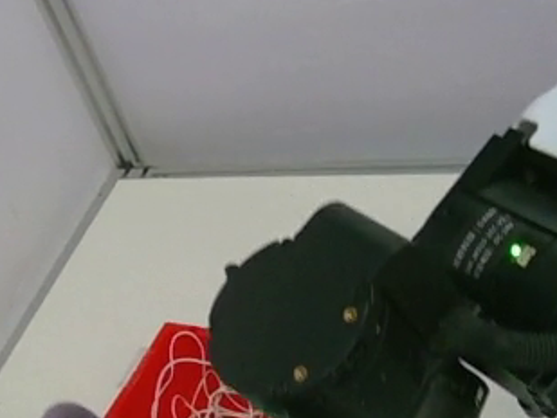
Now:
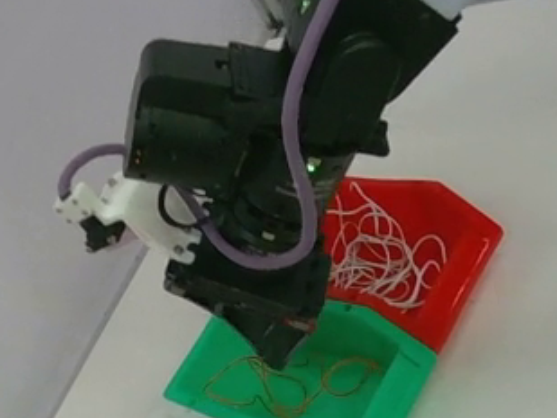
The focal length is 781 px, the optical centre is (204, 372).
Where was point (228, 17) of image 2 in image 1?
[82, 155]
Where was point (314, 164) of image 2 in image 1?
moved
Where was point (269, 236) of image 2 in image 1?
moved
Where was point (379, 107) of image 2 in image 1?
moved
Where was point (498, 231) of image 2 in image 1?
hidden
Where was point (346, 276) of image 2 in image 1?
out of view
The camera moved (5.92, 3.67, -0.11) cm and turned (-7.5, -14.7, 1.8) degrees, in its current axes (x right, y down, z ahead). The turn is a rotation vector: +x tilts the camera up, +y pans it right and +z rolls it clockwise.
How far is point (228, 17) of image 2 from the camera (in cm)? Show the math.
Same point in image 1: (82, 155)
Lens distortion: small
Without the rotation = (82, 155) rotated by (7.5, 14.7, -1.8) degrees = (274, 43)
Shift in x = 274 − 228 = 46 px
Pixels from centre = 274 − 204 = 70 px
Depth = (focal length × move right − pixels from centre × move ahead) / shift = (781 × 5.92 − 70 × (-0.11)) / 46 = (4623.52 − (-7.7)) / 46 = 4631.22 / 46 = 100.7 cm
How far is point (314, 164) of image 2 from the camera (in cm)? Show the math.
Same point in image 1: it moved, so can't triangulate
Estimated depth ≈ 39.4 cm
